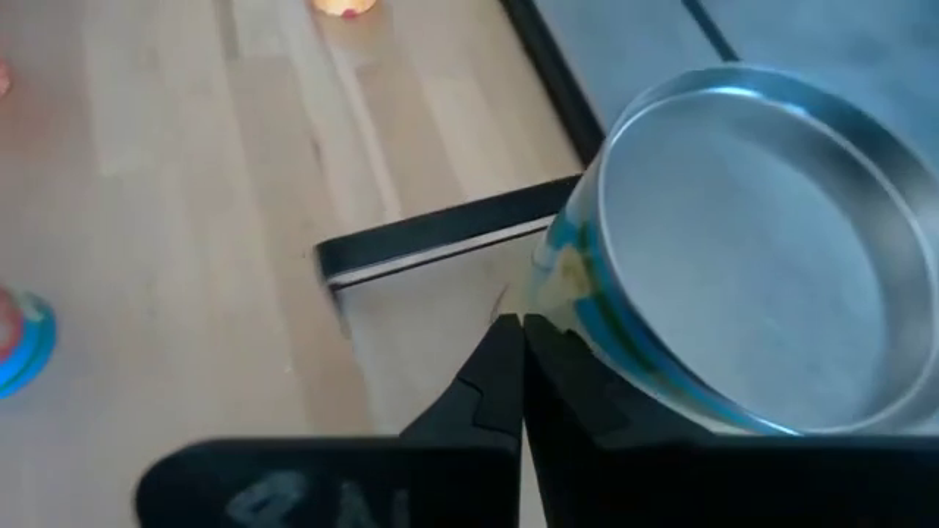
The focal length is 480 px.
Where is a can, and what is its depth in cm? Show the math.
Pixel: (27, 320)
Endpoints: (27, 294), (27, 383)
Size in pixels = 383 - 294 = 89 px
True size ≈ 5.1 cm
Distance = focal length · true size / size in pixels = 480 · 5.1 / 89 = 27.5 cm
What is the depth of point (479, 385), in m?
0.072
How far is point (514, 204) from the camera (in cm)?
14.7
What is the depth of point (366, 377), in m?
0.156
